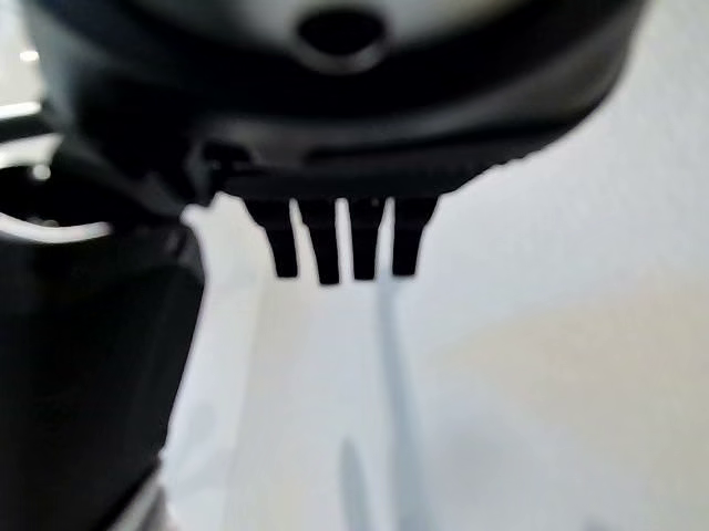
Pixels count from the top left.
Of the surface at (530, 309) and the surface at (670, 316), which is a longer way from the camera? surface at (530, 309)
The surface at (389, 325) — depth (cm)? 29.2
What's the as-the-crow-flies distance from the surface at (530, 309) to the surface at (670, 316) (cm)? 6.2
Is the surface at (195, 291) less than 10 centimeters away from where the picture was taken? True or false? true
Let me know the depth of the surface at (542, 506). I need it in cm. 16.8
Say the depth of the surface at (322, 276). I need it in cm. 12.8
